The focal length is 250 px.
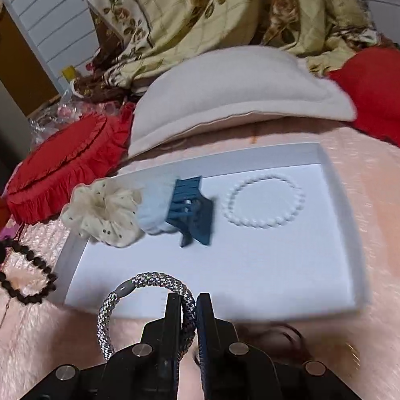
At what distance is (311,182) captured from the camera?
0.911 ft

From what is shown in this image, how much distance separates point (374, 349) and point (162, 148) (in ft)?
1.42

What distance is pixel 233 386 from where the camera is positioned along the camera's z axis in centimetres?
5.9

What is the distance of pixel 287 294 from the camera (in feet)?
0.64

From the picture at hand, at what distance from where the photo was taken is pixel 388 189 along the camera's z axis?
0.23 metres

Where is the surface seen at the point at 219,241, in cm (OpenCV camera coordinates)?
(2.1, 4.4, 25.7)

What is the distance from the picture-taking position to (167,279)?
123 mm

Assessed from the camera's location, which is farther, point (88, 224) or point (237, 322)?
point (88, 224)

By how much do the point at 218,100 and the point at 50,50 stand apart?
3.804 feet

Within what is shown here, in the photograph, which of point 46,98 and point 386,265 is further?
point 46,98

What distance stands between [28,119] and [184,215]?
1.51m

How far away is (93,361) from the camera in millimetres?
195

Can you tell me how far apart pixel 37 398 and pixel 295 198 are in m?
0.28

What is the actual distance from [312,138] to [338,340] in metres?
0.28

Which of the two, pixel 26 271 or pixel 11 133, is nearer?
pixel 26 271

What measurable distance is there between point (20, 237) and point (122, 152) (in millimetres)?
293

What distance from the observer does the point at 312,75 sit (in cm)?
34.7

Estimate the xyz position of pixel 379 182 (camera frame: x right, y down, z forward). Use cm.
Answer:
(21.5, -3.0, 23.9)

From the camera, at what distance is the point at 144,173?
355mm

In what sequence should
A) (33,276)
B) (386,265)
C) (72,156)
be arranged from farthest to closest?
(72,156) > (33,276) > (386,265)

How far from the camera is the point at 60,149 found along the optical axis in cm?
43.3

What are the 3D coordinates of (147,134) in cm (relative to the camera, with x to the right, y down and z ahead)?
(-8.7, -11.5, 41.1)

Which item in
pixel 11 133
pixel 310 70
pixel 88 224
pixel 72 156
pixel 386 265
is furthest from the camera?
pixel 11 133
